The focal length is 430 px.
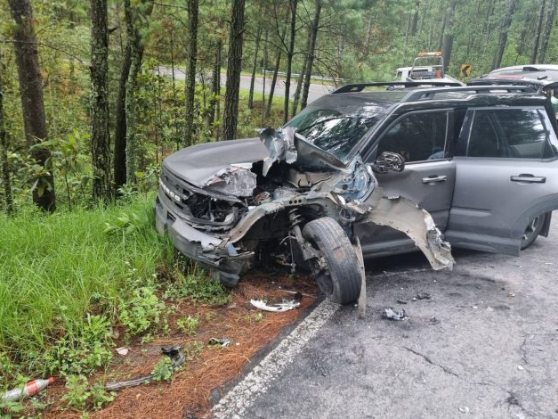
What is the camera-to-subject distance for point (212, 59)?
14.7 metres

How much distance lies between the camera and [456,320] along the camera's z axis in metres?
3.66

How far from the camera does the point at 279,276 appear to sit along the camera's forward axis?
14.5 feet

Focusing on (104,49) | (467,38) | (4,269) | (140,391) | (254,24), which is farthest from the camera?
(467,38)

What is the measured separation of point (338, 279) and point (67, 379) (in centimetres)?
203

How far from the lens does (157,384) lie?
2.83 m

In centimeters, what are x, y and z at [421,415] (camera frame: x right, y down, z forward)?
(87, 126, 258)

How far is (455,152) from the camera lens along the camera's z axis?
4.57m

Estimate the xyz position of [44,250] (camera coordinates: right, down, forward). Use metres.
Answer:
(-2.28, 0.40, 4.26)

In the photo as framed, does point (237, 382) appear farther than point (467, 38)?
No

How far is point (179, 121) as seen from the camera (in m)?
10.5

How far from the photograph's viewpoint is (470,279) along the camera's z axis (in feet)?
14.6

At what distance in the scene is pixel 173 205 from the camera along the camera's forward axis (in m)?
4.21

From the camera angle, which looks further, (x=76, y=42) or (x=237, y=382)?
(x=76, y=42)

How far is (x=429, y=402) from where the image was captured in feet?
8.82

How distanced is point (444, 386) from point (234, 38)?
255 inches

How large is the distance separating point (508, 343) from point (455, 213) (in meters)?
1.63

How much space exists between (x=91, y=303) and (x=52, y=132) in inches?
532

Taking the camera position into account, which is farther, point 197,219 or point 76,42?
point 76,42

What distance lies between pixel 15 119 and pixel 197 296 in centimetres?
1236

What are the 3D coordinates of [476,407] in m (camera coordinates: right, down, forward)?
(1.24, 1.25, 2.64)

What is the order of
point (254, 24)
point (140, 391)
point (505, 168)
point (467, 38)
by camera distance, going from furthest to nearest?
point (467, 38), point (254, 24), point (505, 168), point (140, 391)

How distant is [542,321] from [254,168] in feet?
9.62
